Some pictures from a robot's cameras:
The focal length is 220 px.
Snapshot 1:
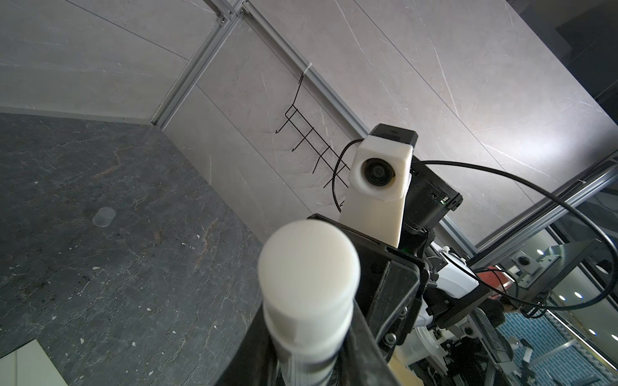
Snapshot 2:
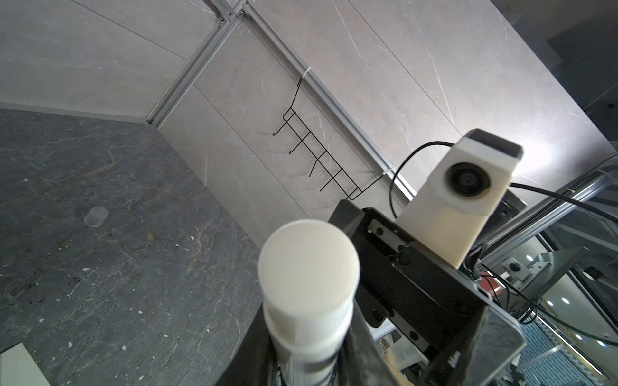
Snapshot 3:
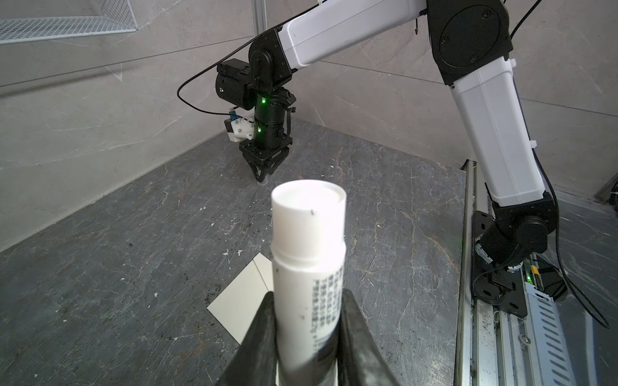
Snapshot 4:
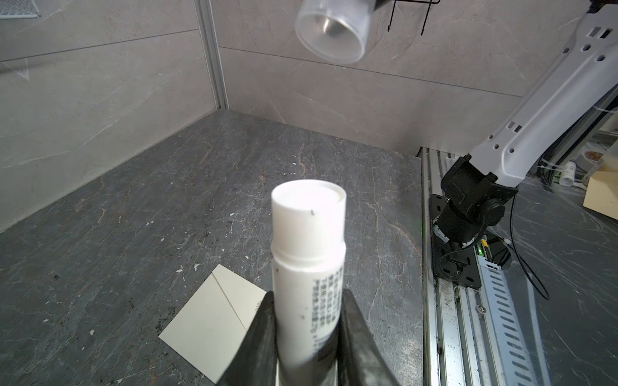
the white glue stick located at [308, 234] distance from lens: 0.059 m
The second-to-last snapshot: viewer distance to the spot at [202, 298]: 0.333 m
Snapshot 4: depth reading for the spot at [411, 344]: 0.290 m
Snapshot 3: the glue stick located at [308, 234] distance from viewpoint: 0.059 m
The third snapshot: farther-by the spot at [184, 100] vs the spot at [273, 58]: 0.288 m
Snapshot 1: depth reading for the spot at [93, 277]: 0.342 m
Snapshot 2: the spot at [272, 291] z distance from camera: 0.047 m
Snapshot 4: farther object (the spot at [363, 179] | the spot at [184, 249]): The spot at [363, 179]
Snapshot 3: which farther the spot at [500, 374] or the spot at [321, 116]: The spot at [321, 116]
